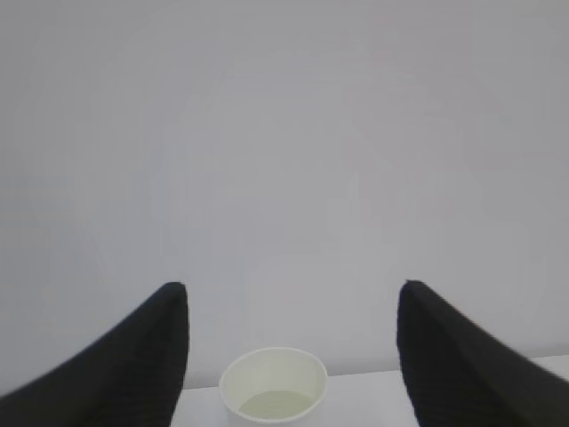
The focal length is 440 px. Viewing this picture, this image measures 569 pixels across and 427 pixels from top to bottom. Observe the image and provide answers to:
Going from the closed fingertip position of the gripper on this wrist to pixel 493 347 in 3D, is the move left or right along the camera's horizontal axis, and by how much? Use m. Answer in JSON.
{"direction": "right", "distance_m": 0.038}

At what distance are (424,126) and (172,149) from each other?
10.07 inches

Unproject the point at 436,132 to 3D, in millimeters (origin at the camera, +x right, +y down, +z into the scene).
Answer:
(156, -69, 451)

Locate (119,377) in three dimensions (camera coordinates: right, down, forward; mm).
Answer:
(-29, 31, 77)

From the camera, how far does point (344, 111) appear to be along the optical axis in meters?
0.43

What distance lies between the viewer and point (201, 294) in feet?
1.62

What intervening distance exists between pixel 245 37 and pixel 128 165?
0.556 ft

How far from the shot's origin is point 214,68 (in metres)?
0.41

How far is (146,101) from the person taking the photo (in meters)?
0.42

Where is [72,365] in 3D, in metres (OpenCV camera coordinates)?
(-0.038, 0.030, 0.080)

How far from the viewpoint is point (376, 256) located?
1.631ft

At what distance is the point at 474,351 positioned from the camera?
0.270 ft

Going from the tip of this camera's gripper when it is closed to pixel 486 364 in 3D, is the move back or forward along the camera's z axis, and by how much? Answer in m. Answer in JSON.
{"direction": "back", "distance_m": 0.042}

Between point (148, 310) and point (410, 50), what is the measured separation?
39.3 centimetres

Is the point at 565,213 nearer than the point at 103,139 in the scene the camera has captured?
No

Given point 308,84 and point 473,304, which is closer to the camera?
point 308,84

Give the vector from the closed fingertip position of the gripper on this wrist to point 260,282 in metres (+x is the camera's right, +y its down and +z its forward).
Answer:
(-0.029, 0.063, 0.375)

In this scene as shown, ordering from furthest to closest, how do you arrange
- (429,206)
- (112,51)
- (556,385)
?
1. (429,206)
2. (112,51)
3. (556,385)

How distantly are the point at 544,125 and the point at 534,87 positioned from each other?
1.69 inches

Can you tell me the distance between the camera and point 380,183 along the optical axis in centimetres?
46.6

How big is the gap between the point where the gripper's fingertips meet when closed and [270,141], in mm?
332

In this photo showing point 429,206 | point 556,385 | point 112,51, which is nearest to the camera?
point 556,385

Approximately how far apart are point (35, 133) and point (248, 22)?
0.23 meters

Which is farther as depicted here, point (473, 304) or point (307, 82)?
point (473, 304)

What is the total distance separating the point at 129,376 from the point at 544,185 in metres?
0.51

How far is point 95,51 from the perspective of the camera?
0.40m

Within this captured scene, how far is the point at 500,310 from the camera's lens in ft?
1.75
